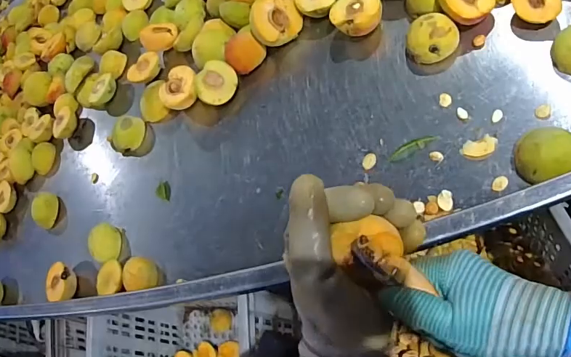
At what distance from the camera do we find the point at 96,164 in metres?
0.675

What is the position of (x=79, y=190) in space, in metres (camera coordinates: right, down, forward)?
(-0.338, 0.032, 0.674)

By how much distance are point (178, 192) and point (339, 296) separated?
34.6 cm

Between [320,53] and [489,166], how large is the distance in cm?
26.2

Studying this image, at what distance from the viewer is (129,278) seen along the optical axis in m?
0.538

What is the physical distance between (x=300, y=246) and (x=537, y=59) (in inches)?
13.72

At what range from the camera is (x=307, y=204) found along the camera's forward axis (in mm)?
290

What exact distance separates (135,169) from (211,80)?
174 millimetres

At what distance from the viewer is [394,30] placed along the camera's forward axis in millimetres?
522

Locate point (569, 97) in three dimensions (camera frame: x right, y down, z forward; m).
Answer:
(0.295, -0.079, 0.395)

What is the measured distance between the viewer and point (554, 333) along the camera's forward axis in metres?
0.229

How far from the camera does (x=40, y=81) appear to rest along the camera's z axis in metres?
0.767

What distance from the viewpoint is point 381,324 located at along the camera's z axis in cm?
30.7

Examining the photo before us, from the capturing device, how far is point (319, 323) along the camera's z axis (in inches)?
11.63

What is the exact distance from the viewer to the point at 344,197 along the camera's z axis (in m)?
0.291

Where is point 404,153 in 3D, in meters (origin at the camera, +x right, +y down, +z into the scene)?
(0.124, -0.026, 0.458)
